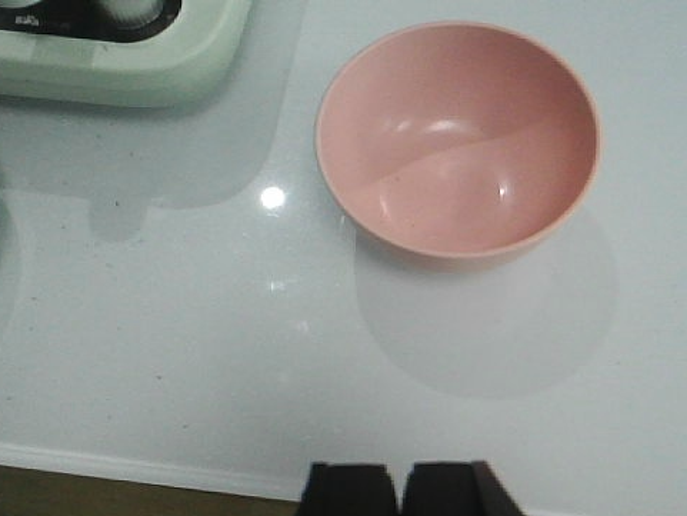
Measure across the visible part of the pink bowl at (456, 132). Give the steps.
Real size: about 13.3 cm
Edges: (316, 140), (596, 140)
Size in pixels = 596 - 316 = 280 px
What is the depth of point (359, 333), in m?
0.360
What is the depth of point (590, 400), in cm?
34.4
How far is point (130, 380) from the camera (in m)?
0.351
